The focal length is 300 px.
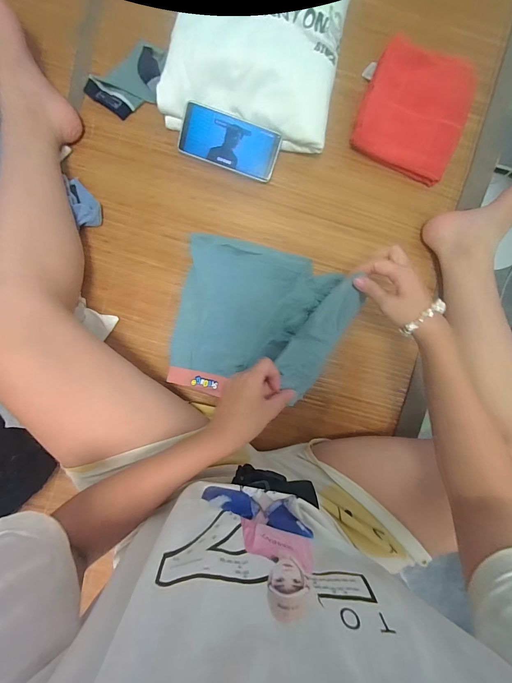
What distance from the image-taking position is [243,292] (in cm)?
51.1

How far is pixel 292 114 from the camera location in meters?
0.461

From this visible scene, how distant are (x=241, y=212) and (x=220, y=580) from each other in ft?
1.609

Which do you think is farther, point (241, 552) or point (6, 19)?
point (6, 19)

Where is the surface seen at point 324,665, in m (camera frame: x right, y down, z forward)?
(0.040, 0.190, 0.176)

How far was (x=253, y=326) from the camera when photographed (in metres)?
0.515

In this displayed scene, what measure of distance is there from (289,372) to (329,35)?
48.5 centimetres

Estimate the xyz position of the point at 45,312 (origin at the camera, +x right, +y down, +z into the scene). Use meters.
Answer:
(-0.259, -0.035, 0.369)

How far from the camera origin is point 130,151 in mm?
507

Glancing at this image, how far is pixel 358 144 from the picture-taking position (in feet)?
1.621

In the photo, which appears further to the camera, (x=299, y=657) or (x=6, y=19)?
(x=6, y=19)

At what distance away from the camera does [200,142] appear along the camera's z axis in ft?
1.606

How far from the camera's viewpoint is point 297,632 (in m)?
0.192

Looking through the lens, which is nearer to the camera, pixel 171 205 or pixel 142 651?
pixel 142 651

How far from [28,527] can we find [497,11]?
0.936 metres

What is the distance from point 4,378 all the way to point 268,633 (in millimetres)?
361

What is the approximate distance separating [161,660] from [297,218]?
538 millimetres

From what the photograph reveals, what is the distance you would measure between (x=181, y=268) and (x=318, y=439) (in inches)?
14.64

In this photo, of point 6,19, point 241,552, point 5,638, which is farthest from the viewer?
point 6,19

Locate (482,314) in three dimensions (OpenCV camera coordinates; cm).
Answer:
(33.9, -4.1, 45.0)

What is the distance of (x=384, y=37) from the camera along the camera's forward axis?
1.667 ft

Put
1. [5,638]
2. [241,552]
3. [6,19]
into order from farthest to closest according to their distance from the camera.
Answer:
[6,19], [241,552], [5,638]

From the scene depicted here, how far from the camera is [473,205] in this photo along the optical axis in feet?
1.768
